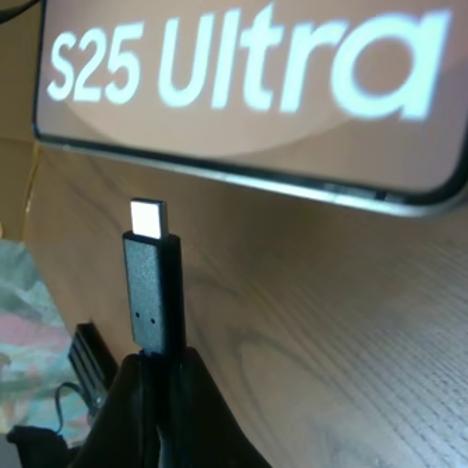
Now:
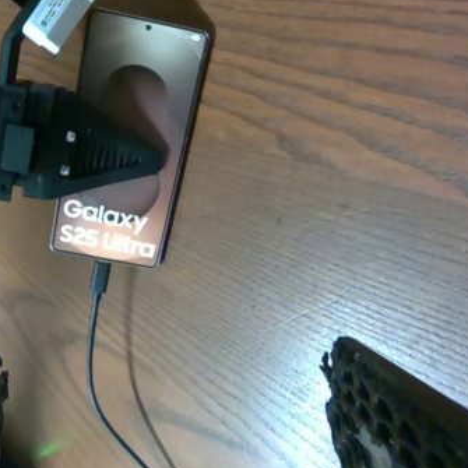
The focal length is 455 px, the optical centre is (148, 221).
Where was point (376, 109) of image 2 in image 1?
out of view
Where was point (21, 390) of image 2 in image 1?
hidden
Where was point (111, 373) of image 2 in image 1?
[299, 390]
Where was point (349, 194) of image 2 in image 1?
out of view
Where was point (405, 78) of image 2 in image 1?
out of view
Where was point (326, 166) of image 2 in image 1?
out of view
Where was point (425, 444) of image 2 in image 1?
on the gripper
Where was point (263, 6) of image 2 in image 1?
out of view
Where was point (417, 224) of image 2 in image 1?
out of view
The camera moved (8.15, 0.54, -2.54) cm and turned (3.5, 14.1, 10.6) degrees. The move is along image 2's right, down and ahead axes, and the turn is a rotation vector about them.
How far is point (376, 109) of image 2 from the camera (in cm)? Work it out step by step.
Same point in image 1: out of view, so can't triangulate
Depth by eye ≈ 22.3 cm
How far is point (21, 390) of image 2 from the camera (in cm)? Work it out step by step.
Same point in image 1: hidden, so can't triangulate
Depth by eye ≈ 47.3 cm
